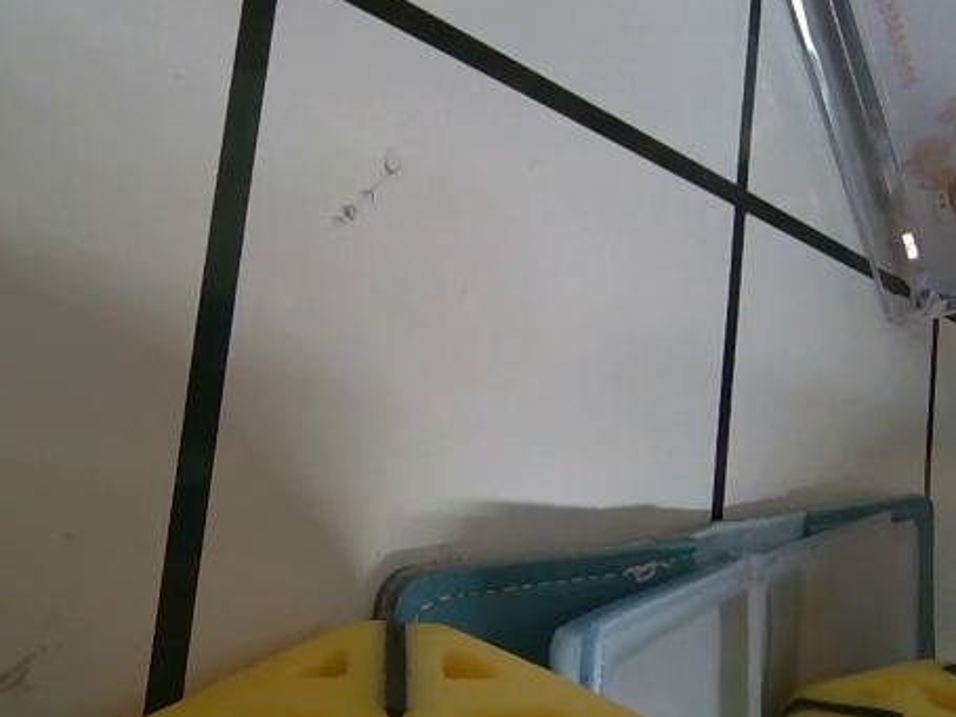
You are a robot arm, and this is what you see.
Camera view: the tile located at (x=473, y=366) left or right of the gripper? Tell me briefly.
right
Please report the up or down distance, in the wrist camera image, between the gripper's pointing line and the tile located at (x=473, y=366). Tell me briefly.
Around 2.5 cm up, I think.
what's the forward distance to the tile located at (x=473, y=366) from the fingertips along the gripper's axis
Tell me briefly.
Estimated 2.7 cm.
